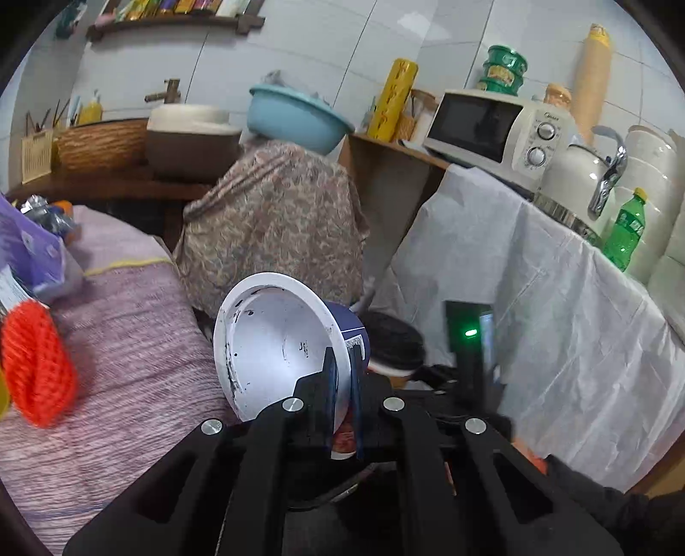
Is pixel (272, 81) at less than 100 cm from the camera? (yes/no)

Yes

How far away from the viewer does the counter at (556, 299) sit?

31.9 cm

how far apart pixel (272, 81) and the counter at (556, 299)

85.2 cm

